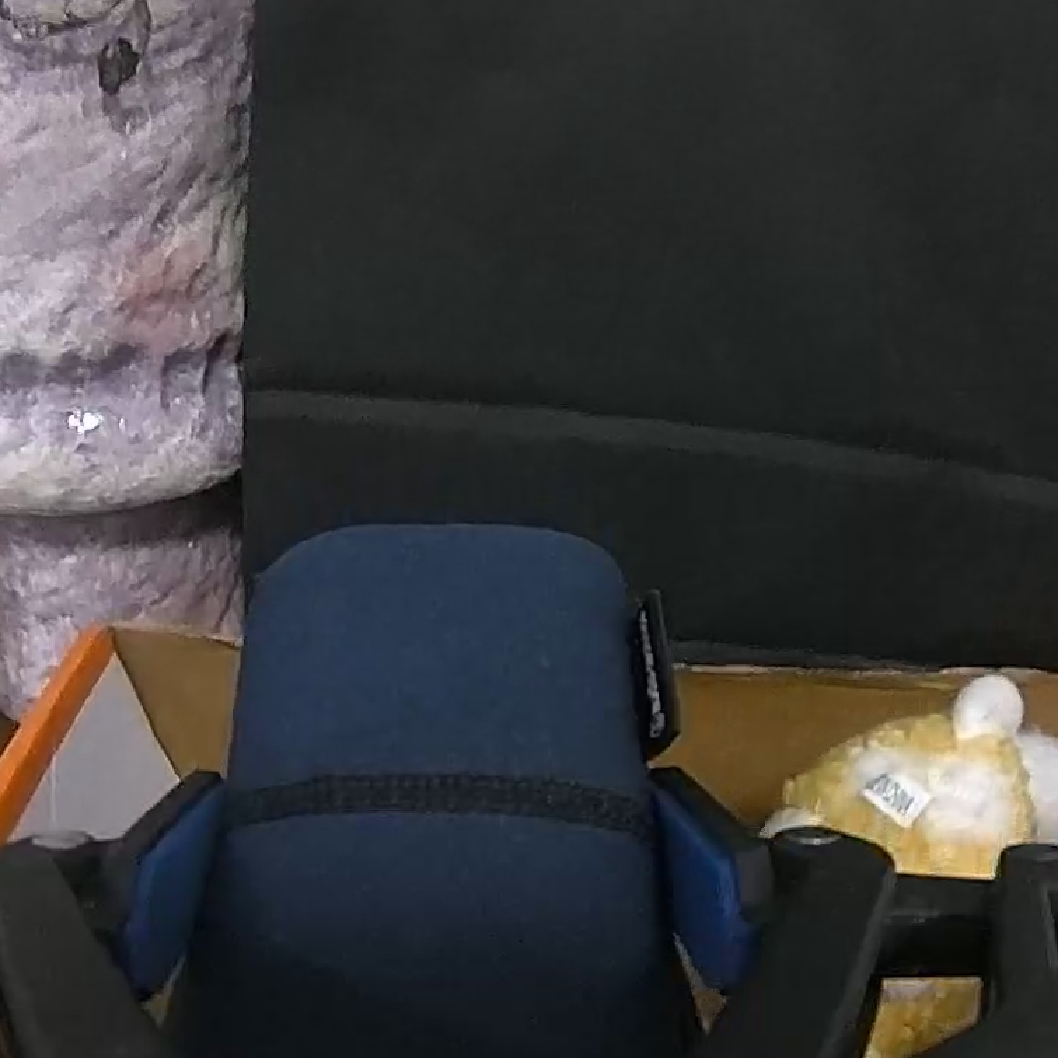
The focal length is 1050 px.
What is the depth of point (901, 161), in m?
0.225
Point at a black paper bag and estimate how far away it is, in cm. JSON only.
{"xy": [726, 159], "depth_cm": 23.5}
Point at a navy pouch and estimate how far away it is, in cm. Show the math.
Position in the image: (430, 720)
Opposite edges: (226, 799), (655, 805)
Apparent size = sqrt((655 - 226)^2 + (805 - 799)^2) = 429 px
Physical size ≈ 5.7 cm
Depth = focal length * physical size / apparent size = 1050 * 5.7 / 429 = 14.0 cm
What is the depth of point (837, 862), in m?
0.095
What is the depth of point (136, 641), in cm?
27.0
